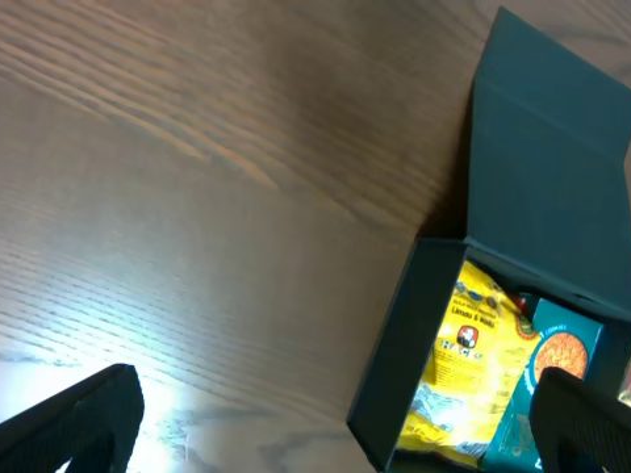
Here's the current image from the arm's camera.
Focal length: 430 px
How far away from the viewer does the container near x=540, y=172 sit?
Options: 0.378 m | 1.173 m | 0.666 m
0.378 m

How far from the spot at pixel x=212, y=238 is the container near x=540, y=172?
Options: 0.296 m | 0.180 m
0.296 m

Quick one: depth of the spot at pixel x=547, y=229?
Options: 0.345 m | 0.108 m | 0.193 m
0.345 m

At what distance from the camera does the spot at pixel x=226, y=57 appear?
Options: 1.442 m | 0.349 m | 2.933 m | 0.709 m
0.349 m

Farther one, the spot at pixel x=125, y=379 or the spot at pixel x=196, y=314?
Options: the spot at pixel x=196, y=314 | the spot at pixel x=125, y=379
the spot at pixel x=196, y=314

Is it the spot at pixel x=609, y=423 or the spot at pixel x=212, y=238 that's farther from the camera?
Options: the spot at pixel x=609, y=423 | the spot at pixel x=212, y=238
the spot at pixel x=212, y=238

How far into the scene is the spot at pixel x=600, y=133, counting from the camera?
Options: 0.136 m | 0.434 m | 0.776 m | 0.243 m
0.434 m

how far the spot at pixel x=600, y=133 from the spot at pixel x=547, y=229
Options: 0.343 m | 0.173 m
0.173 m

